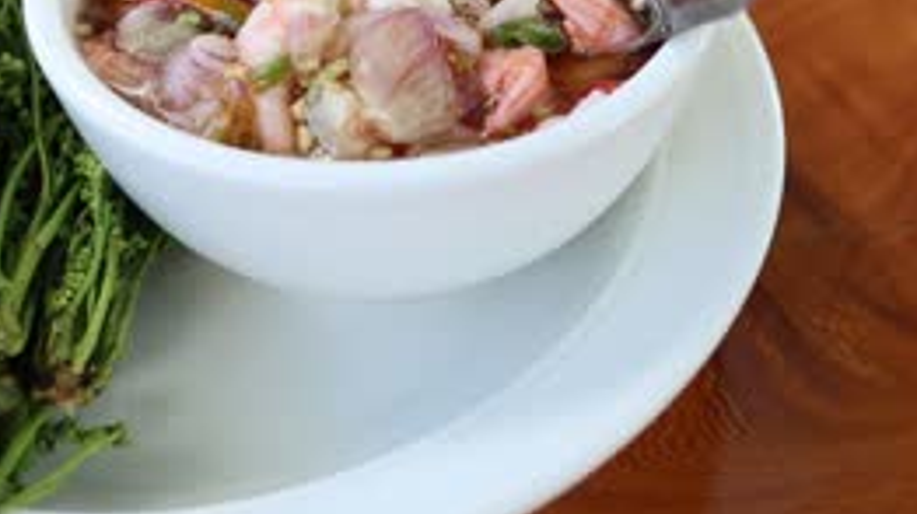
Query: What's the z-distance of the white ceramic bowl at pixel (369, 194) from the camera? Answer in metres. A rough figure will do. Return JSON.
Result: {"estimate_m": 0.40}
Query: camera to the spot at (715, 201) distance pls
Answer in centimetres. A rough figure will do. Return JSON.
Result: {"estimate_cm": 45}
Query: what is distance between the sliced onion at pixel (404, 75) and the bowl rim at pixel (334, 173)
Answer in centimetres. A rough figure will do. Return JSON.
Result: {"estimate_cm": 3}
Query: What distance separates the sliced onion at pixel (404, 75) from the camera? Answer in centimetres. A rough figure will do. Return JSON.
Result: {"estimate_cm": 42}
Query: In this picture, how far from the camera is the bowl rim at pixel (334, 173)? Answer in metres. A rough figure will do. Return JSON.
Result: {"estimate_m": 0.41}
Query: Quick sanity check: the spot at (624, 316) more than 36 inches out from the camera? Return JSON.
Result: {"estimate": false}
